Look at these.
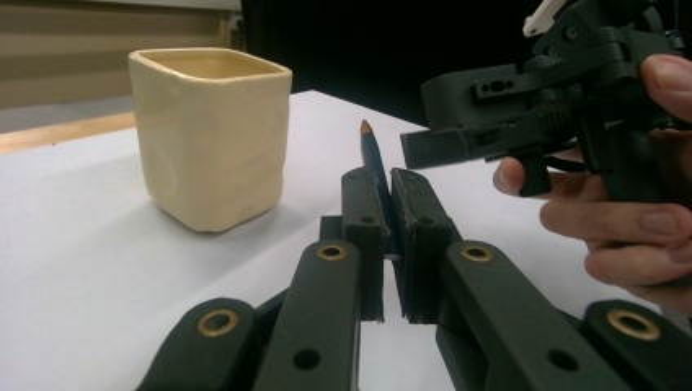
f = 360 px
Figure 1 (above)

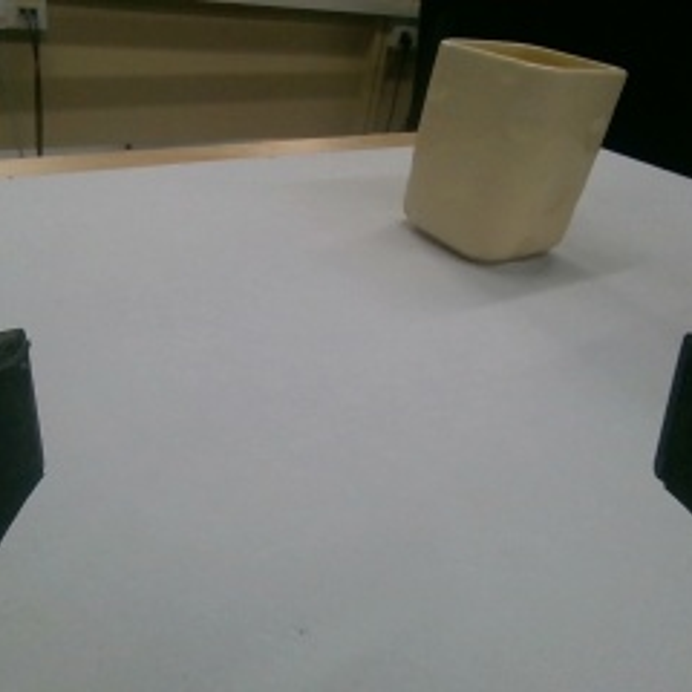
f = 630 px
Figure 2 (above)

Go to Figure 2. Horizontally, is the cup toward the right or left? right
